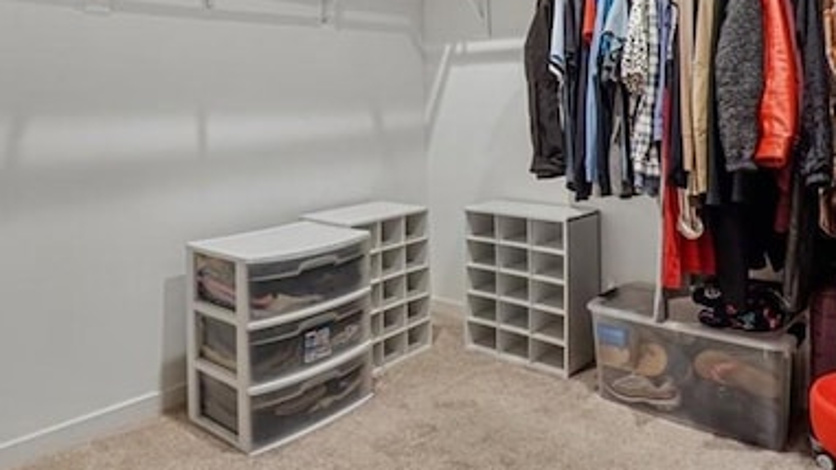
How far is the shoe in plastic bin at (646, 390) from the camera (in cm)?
257.8
